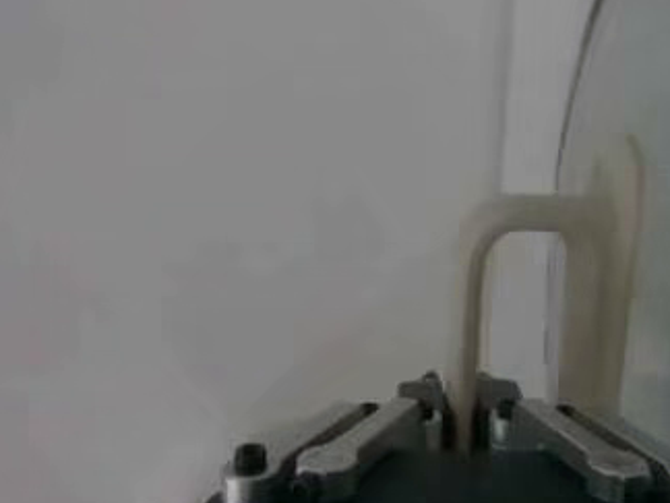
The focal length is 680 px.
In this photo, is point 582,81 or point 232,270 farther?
point 232,270

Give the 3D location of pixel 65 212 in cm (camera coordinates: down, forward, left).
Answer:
(-2.7, 49.0, 18.1)

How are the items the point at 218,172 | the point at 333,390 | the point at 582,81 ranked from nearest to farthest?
the point at 582,81 < the point at 218,172 < the point at 333,390

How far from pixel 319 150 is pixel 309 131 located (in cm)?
1.5

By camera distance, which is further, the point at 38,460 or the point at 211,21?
the point at 38,460

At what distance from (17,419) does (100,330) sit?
0.10 meters

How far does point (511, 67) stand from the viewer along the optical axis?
42.8cm

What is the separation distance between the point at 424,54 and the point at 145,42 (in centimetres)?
17.8

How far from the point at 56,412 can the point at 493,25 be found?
1.406 feet

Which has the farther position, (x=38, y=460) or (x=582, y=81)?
(x=38, y=460)

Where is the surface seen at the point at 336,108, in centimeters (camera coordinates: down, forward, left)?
(-9.6, 45.8, -0.2)

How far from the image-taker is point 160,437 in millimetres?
560

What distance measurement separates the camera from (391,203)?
48.3 cm

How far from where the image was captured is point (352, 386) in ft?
1.78

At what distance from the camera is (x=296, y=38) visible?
0.44m

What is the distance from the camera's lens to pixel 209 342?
52.8 centimetres

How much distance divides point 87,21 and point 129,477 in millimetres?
348

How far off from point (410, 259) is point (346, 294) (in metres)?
0.05

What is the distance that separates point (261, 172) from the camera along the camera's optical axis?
1.563 feet

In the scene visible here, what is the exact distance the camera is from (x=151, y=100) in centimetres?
45.9

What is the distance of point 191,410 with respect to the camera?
551 millimetres

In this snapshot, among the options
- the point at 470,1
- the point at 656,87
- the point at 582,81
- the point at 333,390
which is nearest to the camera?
the point at 656,87

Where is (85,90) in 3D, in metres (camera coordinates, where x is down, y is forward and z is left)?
(-0.104, 0.458, 0.158)
